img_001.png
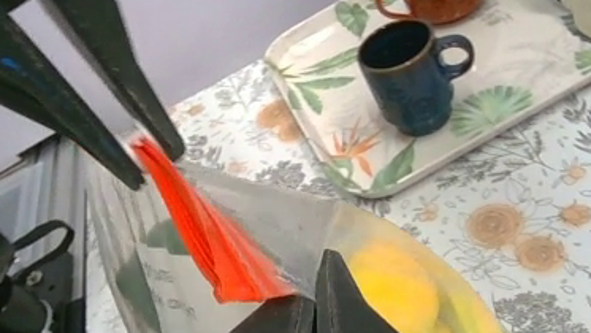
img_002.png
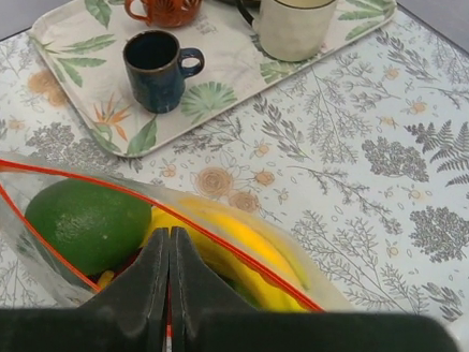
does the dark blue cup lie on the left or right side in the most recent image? Left
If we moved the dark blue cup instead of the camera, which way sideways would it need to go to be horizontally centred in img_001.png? Left
